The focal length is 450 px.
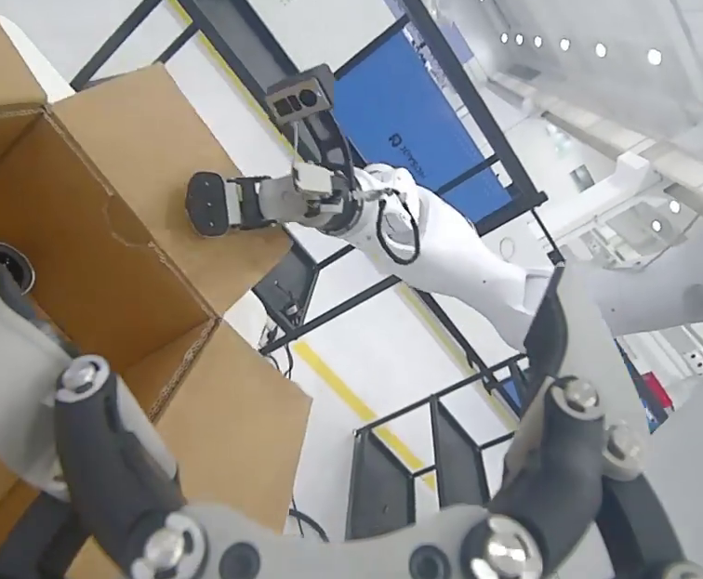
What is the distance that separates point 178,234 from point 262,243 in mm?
97

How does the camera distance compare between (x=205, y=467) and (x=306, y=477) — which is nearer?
(x=205, y=467)

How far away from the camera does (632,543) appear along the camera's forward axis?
72 millimetres

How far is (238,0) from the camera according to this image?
3.362 feet

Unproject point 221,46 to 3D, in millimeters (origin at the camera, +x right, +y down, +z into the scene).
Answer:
(-247, -461, 799)

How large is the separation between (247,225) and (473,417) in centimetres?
301.2

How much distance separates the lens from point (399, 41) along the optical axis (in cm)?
259.2

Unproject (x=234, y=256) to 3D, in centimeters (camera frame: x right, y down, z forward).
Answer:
(-11.6, -3.2, 44.0)

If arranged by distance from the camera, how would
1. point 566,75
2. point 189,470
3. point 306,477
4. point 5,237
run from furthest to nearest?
1. point 566,75
2. point 306,477
3. point 5,237
4. point 189,470

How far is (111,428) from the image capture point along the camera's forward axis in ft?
0.238

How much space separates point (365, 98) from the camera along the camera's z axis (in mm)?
2803

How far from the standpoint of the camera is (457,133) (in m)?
2.879

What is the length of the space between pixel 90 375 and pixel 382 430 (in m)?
2.106

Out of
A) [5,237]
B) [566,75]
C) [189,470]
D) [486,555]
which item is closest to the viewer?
[486,555]

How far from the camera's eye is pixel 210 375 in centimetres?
35.6

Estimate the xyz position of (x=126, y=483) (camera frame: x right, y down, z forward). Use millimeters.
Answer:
(-33, 29, 66)

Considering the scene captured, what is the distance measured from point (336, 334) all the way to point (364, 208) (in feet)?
5.923

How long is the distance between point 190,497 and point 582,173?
628.9 cm

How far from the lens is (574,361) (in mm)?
99

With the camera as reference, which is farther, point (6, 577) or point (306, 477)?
point (306, 477)

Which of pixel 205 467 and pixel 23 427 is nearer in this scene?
pixel 23 427

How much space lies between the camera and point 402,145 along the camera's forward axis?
2943mm

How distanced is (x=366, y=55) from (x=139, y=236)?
2674mm
